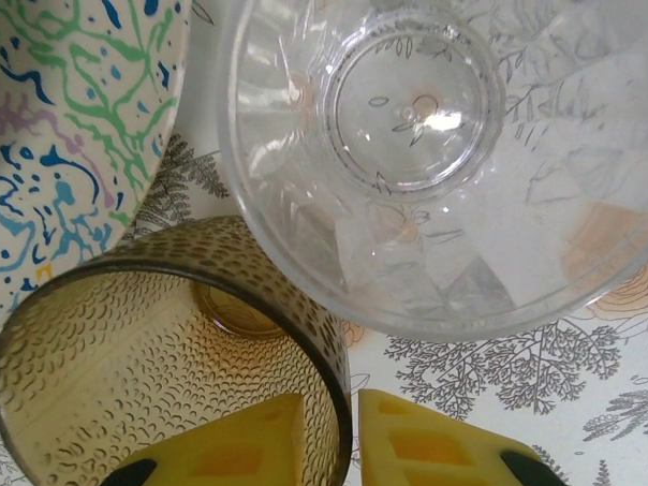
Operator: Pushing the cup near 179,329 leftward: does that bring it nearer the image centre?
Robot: no
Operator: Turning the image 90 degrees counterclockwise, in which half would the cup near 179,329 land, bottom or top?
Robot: bottom
